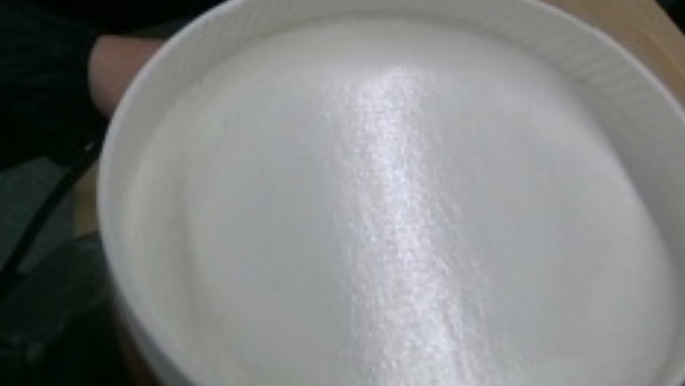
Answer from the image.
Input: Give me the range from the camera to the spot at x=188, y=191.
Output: Depth: 7.8 cm.
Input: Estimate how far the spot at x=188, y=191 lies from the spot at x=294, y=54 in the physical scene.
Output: Best guess: 2.6 cm.
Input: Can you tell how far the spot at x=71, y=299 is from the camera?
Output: It's roughly 7.4 cm from the lens.
